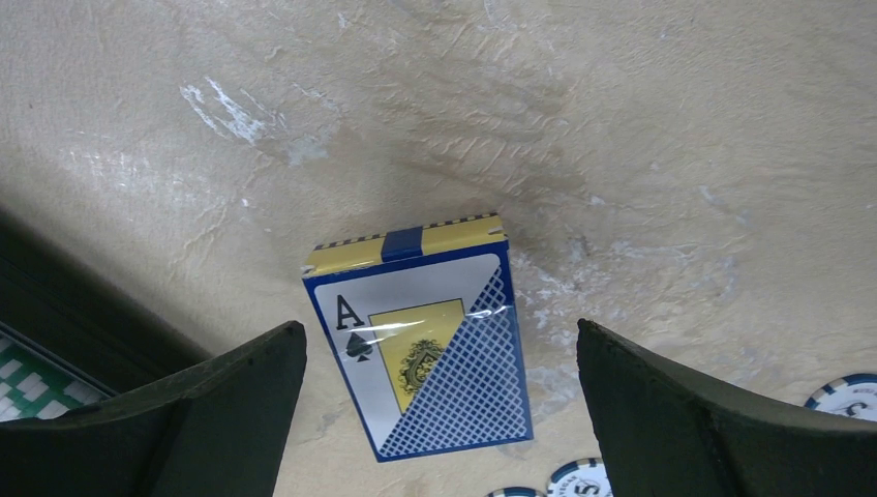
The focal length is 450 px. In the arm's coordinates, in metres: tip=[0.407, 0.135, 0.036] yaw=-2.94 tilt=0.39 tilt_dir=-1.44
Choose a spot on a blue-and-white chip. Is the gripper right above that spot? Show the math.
Blue-and-white chip: at (845, 398)
Where the gripper would land: (440, 329)
Offset right in the picture: about 0.181 m
Offset up in the picture: about -0.054 m
Picture right, in the arm's axes = (cos(yaw), sin(yaw)) = (cos(-2.94), sin(-2.94)) = (-0.980, -0.200)
Picture up, in the arm's axes = (-sin(yaw), cos(yaw)) = (0.200, -0.980)
Move = offset right * picture right + offset up * picture up = 0.181 * (-0.980, -0.200) + (-0.054) * (0.200, -0.980) = (-0.188, 0.017) m
Target = tip + move = (0.407, 0.135) + (-0.188, 0.017) = (0.219, 0.152) m
Distance to move = sqrt((-0.188)^2 + 0.017^2) = 0.189 m
Lined up (within 0.02 m)? 0.189 >= 0.02, so no
